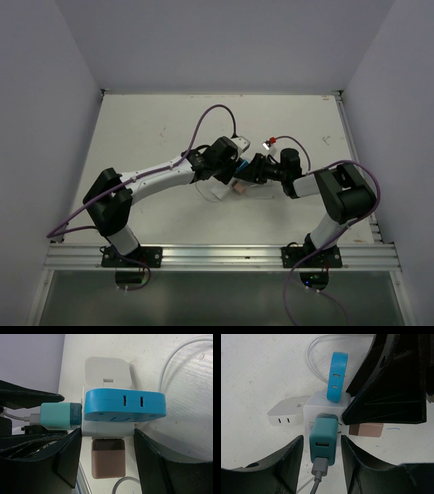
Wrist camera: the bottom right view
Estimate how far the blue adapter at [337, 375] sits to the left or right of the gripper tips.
I'd say 0.6 in right.

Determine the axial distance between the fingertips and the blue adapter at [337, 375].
About 1.7 in.

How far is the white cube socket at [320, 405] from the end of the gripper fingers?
Around 1.4 in to the white cube socket at [320, 405].

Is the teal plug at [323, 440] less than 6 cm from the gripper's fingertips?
yes

